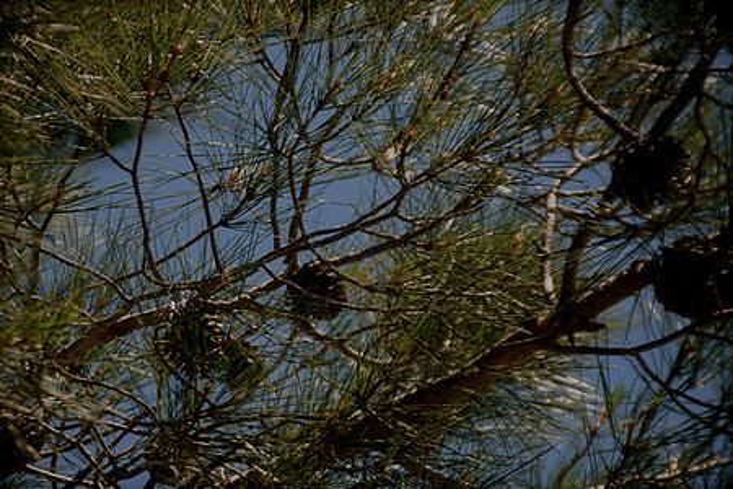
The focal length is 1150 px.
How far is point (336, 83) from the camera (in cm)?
107.0
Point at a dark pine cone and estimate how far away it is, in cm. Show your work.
Pixel: (650, 171)
Opposite edges: (613, 193), (686, 152)
Apparent size = √((686 - 613)² + (193 - 152)²) = 84 px
Physical size ≈ 7.0 cm
Depth = focal length · physical size / apparent size = 1150 · 7.0 / 84 = 95.8 cm
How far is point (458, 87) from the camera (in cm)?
112.2
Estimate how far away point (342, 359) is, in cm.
117.2
